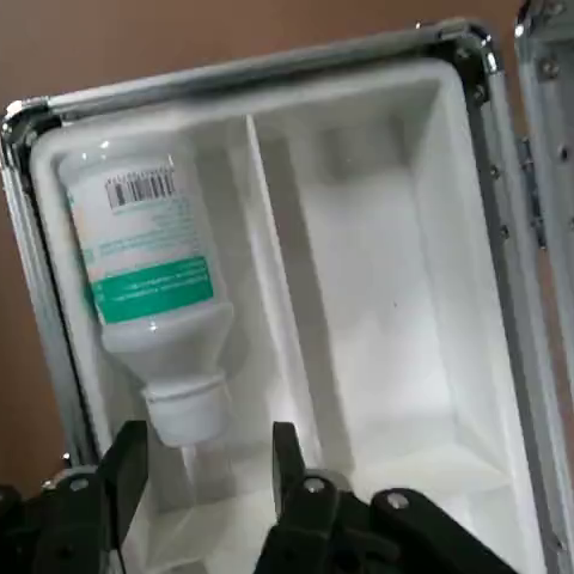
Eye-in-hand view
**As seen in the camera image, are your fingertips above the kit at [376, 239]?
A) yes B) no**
B

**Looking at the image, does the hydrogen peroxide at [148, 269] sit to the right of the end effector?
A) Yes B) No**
B

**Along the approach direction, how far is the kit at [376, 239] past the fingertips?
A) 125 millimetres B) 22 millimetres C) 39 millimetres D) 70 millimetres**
C

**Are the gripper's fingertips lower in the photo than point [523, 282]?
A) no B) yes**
B

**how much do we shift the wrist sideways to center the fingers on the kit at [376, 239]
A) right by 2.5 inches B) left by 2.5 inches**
A

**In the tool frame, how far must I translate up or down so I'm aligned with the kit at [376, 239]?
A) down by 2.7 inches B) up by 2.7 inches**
B

